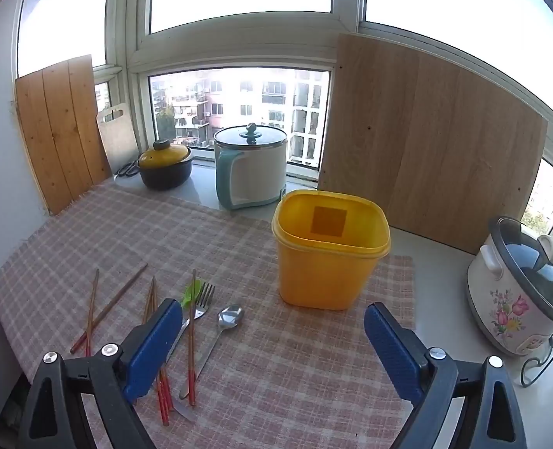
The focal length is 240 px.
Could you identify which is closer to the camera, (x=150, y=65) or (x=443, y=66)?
(x=443, y=66)

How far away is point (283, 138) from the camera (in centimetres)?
50.3

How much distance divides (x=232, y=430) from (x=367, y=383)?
0.18 m

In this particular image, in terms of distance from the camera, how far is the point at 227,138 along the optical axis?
497 mm

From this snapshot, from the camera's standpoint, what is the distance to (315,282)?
0.967 feet

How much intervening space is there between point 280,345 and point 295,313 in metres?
0.06

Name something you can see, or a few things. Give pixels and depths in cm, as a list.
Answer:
- empty yellow container [328, 259]: 26.0 cm
- steel spoon [229, 317]: 32.3 cm

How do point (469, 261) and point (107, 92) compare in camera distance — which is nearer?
point (469, 261)

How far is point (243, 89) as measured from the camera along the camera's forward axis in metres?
0.61

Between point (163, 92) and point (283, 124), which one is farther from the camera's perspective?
point (163, 92)

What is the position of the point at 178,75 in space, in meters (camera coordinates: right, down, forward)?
(-0.322, -0.502, 0.638)

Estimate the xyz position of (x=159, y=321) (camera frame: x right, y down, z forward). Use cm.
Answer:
(-4.9, 4.1, 8.6)

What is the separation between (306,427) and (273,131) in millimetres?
582

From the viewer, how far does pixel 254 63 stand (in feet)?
1.73

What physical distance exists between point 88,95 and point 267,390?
868mm

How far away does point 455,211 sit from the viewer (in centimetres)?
44.2

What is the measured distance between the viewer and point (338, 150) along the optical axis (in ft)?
1.63

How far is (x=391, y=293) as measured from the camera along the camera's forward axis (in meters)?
0.37
